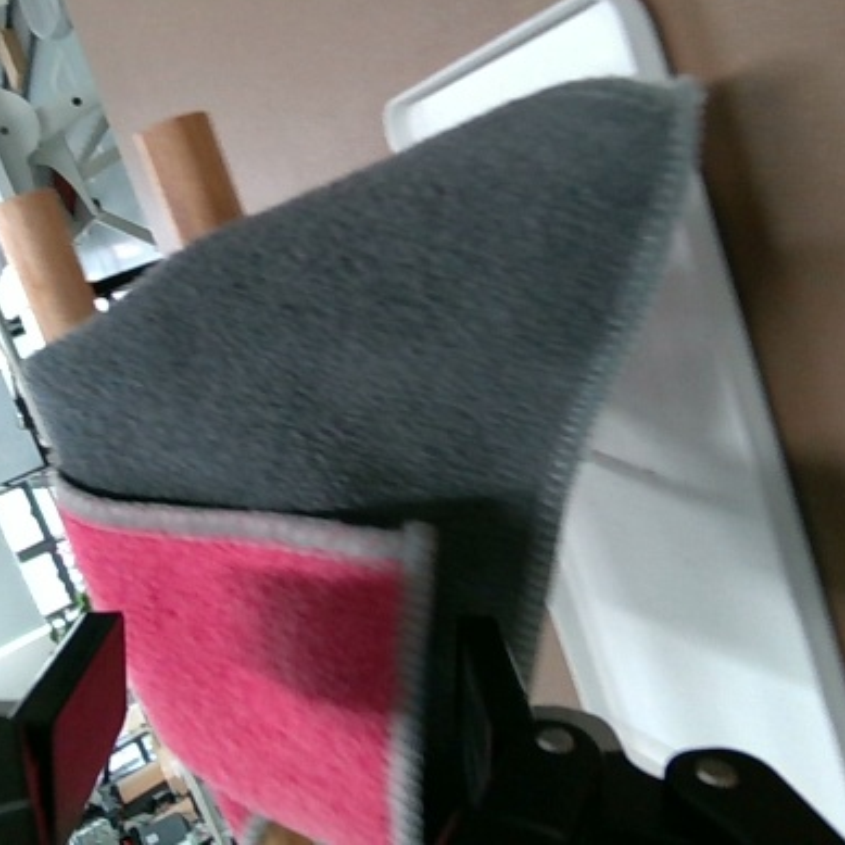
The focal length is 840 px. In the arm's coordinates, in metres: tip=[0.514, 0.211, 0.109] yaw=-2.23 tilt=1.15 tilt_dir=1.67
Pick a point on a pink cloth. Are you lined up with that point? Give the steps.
Pink cloth: pixel (274, 626)
Spot straight below the gripper: (288, 651)
Offset right in the picture ≈ 0.000 m
Offset up in the picture ≈ 0.013 m
Picture right, in the arm's axes = (cos(yaw), sin(yaw)) = (cos(-2.23), sin(-2.23)) = (-0.612, -0.790)
Picture up, in the arm's axes = (-sin(yaw), cos(yaw)) = (0.790, -0.612)
Move = offset right * picture right + offset up * picture up = 0.000 * (-0.612, -0.790) + 0.013 * (0.790, -0.612) = (0.010, -0.008) m
Target = tip + move = (0.514, 0.211) + (0.010, -0.008) = (0.524, 0.203) m
Length of the move = sqrt(0.010^2 + (-0.008)^2) = 0.013 m
Lined up (within 0.02 m)? 0.013 < 0.02, so yes
